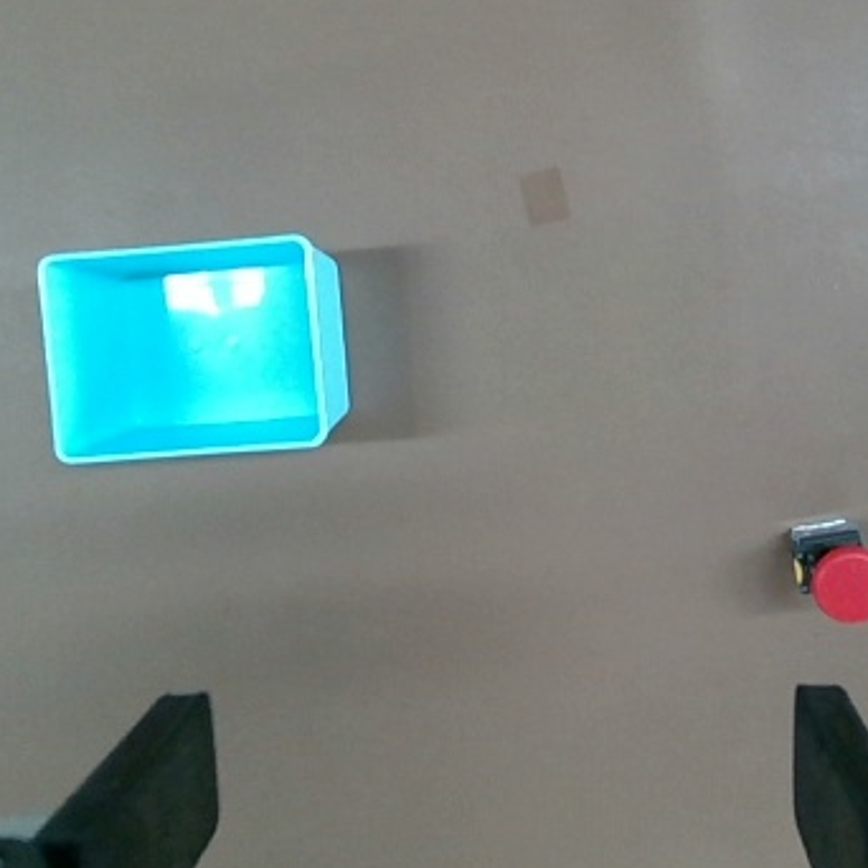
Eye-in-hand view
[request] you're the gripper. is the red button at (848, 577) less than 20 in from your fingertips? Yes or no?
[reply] yes
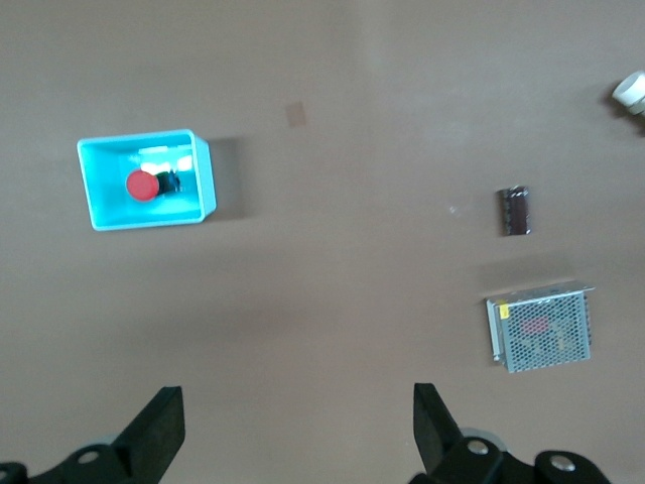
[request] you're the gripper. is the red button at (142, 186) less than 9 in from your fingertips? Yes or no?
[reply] no
